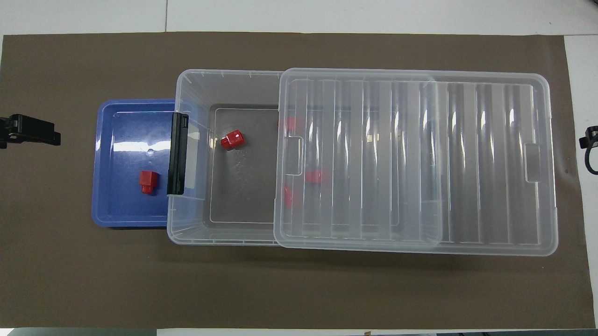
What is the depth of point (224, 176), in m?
0.852
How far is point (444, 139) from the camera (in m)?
0.684
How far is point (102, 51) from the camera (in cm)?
89.4
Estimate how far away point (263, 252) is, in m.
0.835
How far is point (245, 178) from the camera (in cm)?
85.2
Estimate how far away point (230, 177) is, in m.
0.852
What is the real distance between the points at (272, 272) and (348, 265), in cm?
20.0
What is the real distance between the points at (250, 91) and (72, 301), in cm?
71.1
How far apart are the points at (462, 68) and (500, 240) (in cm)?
48.3
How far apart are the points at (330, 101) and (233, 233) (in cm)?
42.4
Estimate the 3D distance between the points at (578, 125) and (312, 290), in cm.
84.8
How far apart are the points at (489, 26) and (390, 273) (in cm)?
74.3
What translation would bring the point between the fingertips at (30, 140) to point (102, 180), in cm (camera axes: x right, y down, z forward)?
-6.7, 7.7, 30.3
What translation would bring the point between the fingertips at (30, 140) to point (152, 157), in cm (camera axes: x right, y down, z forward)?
5.4, 1.7, 32.2
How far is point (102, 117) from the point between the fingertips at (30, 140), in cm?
33.7
